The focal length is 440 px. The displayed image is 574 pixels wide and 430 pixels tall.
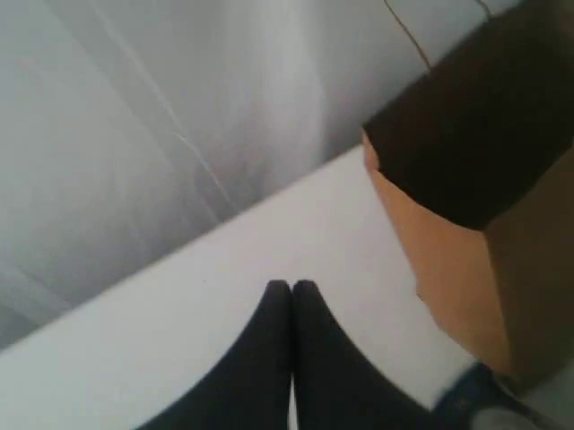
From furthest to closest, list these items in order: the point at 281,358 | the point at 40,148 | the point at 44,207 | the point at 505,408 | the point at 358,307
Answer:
the point at 44,207 → the point at 40,148 → the point at 358,307 → the point at 505,408 → the point at 281,358

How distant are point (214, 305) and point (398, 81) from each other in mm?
445

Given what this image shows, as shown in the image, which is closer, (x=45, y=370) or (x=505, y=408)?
(x=505, y=408)

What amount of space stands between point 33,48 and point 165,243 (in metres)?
0.341

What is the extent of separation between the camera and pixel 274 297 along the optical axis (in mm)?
104

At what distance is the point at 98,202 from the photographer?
636 millimetres

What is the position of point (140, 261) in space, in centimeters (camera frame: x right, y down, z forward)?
(-23.8, 10.8, 72.3)

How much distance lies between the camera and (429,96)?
35.3 centimetres

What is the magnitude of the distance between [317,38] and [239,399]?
1.983ft

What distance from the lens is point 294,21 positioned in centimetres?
59.0

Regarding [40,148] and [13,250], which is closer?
[40,148]

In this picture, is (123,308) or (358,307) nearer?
(358,307)

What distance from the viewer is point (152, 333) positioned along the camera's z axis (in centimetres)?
55.9

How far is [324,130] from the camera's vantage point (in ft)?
2.324

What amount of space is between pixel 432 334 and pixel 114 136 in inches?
17.93

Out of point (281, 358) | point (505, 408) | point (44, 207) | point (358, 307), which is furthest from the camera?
point (44, 207)

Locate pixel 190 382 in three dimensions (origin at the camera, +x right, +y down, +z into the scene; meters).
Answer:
(-0.107, 0.208, 0.496)

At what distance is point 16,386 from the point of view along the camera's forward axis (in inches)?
22.39

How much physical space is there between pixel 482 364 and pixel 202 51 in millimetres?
469

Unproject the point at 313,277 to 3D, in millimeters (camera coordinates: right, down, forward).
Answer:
(33, 101, 541)

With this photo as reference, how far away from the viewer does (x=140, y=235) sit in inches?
27.37

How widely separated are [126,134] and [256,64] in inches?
7.84

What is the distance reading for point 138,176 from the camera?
63.5 cm
